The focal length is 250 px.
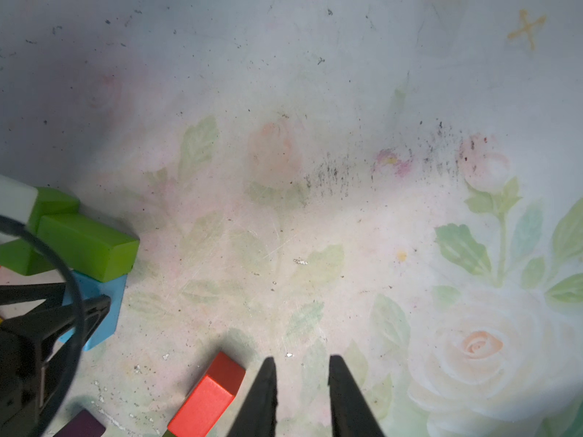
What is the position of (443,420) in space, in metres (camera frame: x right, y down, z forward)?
(0.132, 0.164, 0.208)

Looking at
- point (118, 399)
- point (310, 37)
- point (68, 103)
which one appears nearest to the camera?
point (310, 37)

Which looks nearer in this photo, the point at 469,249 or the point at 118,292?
the point at 469,249

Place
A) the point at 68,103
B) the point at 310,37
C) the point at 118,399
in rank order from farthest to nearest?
the point at 118,399
the point at 68,103
the point at 310,37

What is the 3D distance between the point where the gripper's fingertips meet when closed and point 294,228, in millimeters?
120

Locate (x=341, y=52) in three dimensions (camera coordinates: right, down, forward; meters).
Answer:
(0.038, -0.118, 0.190)

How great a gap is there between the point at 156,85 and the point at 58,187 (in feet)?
0.408

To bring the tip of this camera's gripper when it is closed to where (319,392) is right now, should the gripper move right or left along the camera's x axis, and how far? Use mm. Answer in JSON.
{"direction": "right", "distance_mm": 23}

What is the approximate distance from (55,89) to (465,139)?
339 mm

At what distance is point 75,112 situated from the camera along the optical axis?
21.5 centimetres

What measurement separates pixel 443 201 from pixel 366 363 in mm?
142

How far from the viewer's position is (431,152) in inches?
7.48

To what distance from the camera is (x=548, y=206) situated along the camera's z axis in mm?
186

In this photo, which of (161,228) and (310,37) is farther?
(161,228)

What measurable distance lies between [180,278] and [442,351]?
0.764 ft

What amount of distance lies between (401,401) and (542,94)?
0.253 meters

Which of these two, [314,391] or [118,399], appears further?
[118,399]

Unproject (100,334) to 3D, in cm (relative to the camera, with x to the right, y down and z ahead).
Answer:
(-16.2, 9.2, 20.9)

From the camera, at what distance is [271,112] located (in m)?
0.199

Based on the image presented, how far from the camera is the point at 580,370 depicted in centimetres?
19.4

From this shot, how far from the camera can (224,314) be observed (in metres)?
0.218

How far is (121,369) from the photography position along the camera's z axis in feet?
0.767

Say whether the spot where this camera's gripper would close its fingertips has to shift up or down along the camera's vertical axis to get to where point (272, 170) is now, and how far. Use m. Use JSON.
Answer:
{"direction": "up", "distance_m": 0.089}

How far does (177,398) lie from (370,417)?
237mm

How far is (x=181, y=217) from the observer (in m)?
0.214

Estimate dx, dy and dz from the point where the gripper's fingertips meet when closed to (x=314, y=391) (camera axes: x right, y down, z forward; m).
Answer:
(0.018, 0.092, 0.123)

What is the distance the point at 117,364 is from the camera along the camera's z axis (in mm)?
234
